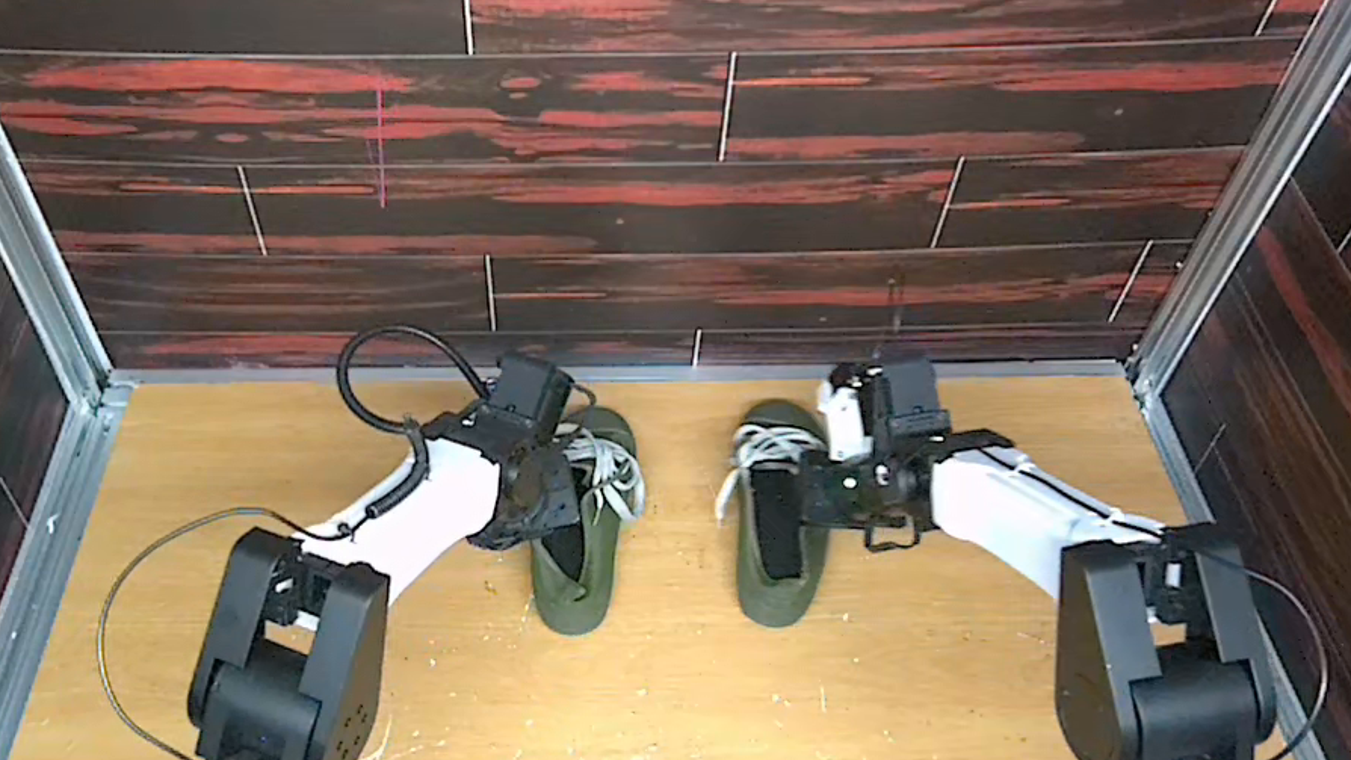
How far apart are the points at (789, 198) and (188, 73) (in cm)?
56.0
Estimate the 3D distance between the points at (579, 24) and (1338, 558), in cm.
79.9
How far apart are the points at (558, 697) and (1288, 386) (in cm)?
73.4
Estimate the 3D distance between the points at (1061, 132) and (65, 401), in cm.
107.5
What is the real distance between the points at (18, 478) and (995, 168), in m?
1.009
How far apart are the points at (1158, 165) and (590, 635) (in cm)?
70.0
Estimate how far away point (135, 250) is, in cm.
112.6
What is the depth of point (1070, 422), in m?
1.192
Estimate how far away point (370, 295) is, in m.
1.172
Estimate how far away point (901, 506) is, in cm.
82.1
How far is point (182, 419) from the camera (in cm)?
119.9
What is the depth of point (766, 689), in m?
0.983
